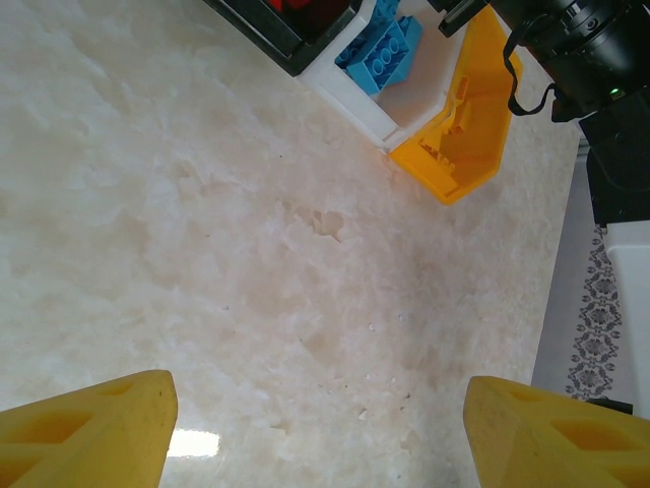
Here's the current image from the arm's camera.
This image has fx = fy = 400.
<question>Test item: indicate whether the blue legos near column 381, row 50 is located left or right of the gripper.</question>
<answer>Right</answer>
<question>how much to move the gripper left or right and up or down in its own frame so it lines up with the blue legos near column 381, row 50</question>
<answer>Right: 2 in; up: 3 in</answer>
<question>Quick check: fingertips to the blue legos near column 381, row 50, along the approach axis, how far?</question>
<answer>12 in</answer>
